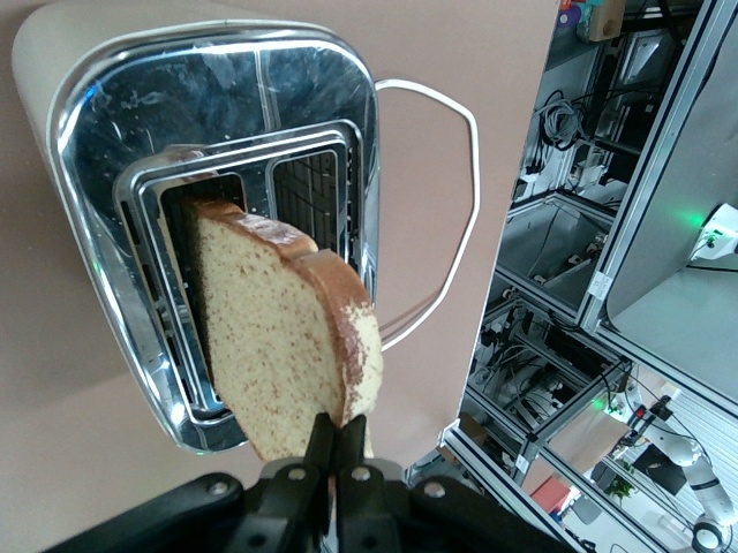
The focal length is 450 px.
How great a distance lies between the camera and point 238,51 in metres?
0.176

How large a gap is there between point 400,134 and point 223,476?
17.07 inches

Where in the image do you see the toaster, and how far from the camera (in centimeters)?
(219, 150), 18.9 centimeters

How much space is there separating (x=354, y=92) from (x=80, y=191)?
0.127 metres

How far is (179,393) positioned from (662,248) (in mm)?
1482

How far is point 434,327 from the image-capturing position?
732 millimetres

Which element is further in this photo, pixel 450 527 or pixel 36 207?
pixel 36 207

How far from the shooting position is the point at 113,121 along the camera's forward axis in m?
0.162

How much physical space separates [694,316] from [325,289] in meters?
1.657

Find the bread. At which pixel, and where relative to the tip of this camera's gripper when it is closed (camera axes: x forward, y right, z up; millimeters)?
(283, 341), offset (4, -23, 36)

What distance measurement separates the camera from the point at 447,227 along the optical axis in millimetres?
622

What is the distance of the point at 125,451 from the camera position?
1.531ft

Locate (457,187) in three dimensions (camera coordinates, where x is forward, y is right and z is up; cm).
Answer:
(59.0, 11.2, 12.1)

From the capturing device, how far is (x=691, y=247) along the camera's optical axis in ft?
5.078

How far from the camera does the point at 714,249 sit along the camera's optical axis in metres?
1.537

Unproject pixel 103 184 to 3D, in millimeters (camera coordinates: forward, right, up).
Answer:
(171, -104, 36)

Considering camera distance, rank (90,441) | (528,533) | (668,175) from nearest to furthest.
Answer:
(528,533) < (90,441) < (668,175)

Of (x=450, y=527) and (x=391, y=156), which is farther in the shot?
(x=391, y=156)

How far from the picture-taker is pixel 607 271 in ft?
4.042
